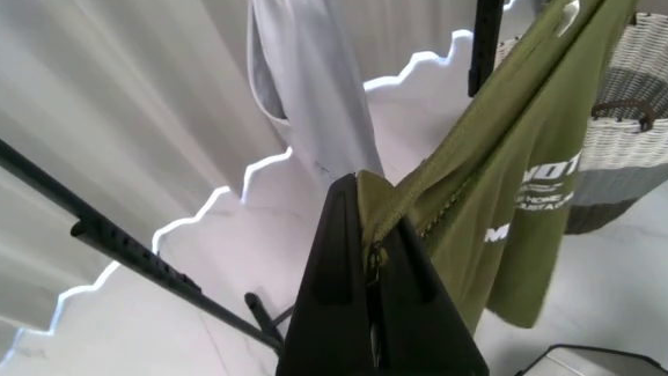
* **camera-nearest of the surface at (72, 330) and the surface at (666, 279):** The surface at (666, 279).
* **the surface at (94, 329) depth:** 120.7 cm.
* **more distant of the surface at (105, 137) / the surface at (249, 193):** The surface at (249, 193).
* **the surface at (156, 375) z-depth:** 108.1 cm.
* **depth to the surface at (98, 8):** 83.4 cm.
